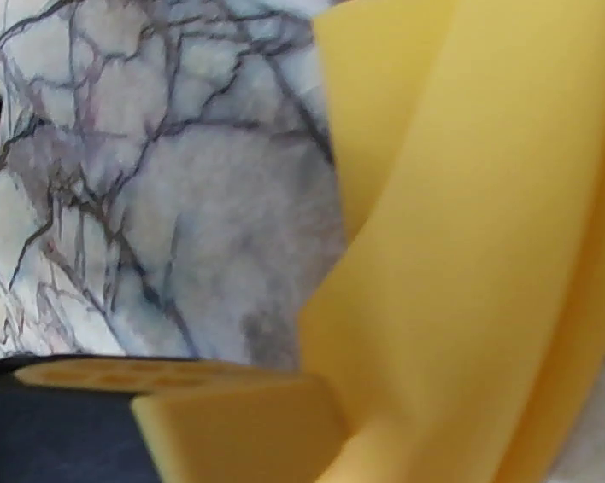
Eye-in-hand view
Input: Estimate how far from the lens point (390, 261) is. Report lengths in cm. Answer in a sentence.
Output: The estimated depth of point (390, 261) from the camera is 10.3 cm.
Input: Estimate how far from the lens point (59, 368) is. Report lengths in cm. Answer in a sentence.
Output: The estimated depth of point (59, 368) from the camera is 10.7 cm.
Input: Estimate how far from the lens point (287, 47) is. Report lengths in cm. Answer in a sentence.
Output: The estimated depth of point (287, 47) from the camera is 13.5 cm.
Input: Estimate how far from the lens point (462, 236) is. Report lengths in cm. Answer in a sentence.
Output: The estimated depth of point (462, 236) from the camera is 9.5 cm.
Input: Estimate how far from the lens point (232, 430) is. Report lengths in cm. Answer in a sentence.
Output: The estimated depth of point (232, 430) from the camera is 9.1 cm.
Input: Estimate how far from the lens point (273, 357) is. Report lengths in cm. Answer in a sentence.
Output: The estimated depth of point (273, 357) from the camera is 14.9 cm.
